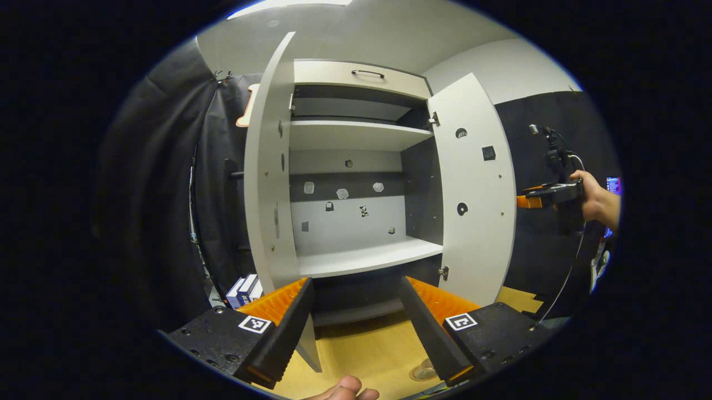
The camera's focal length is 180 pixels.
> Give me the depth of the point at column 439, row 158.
Somewhere near 51.8 cm.
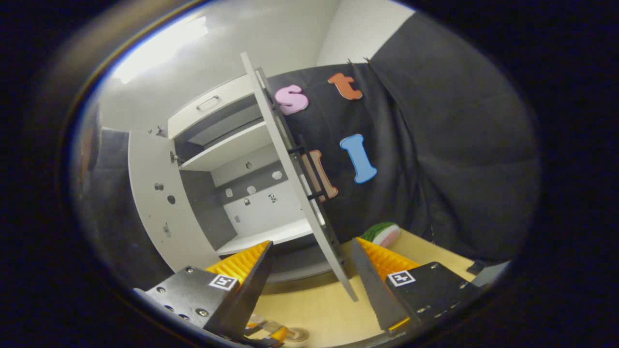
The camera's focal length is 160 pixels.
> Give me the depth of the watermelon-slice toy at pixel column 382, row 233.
Somewhere near 63.8 cm.
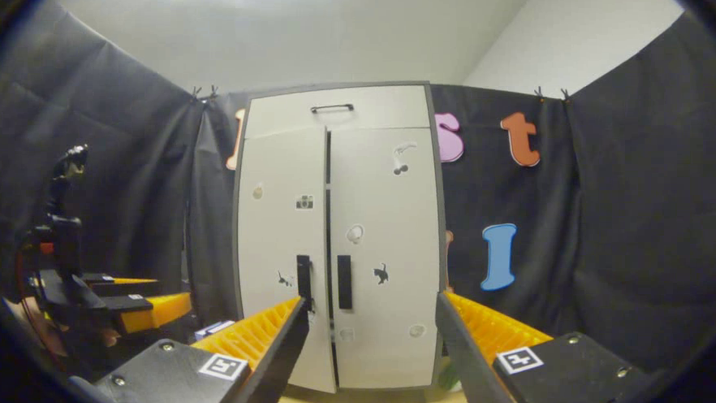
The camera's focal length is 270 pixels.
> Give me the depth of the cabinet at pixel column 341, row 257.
Somewhere near 56.9 cm.
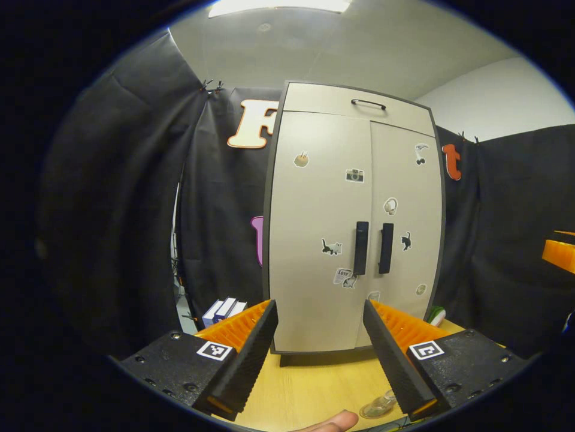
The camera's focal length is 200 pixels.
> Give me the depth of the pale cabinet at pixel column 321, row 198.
Somewhere near 42.2 cm.
